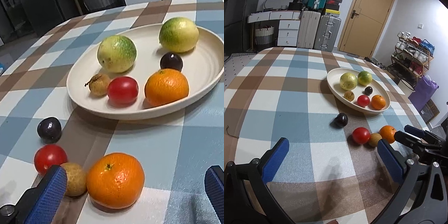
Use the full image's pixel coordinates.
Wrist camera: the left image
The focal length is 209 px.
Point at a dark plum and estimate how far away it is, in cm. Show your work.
Position in the image: (171, 61)
Endpoints: (160, 60), (183, 62)
Apparent size = √((183 − 160)² + (62 − 60)²) = 23 px
Physical size ≈ 2.6 cm
Depth = focal length × physical size / apparent size = 209 × 2.6 / 23 = 23.6 cm
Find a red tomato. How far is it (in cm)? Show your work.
Position in the image: (123, 90)
Endpoints: (106, 91), (138, 91)
Apparent size = 138 − 106 = 32 px
Physical size ≈ 3.3 cm
Depth = focal length × physical size / apparent size = 209 × 3.3 / 32 = 21.6 cm
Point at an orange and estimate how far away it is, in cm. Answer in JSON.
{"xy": [167, 87], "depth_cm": 18.0}
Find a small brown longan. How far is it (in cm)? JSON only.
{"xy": [99, 84], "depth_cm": 22.9}
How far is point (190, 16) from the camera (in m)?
0.375
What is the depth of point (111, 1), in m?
1.858
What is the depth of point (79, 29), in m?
0.489
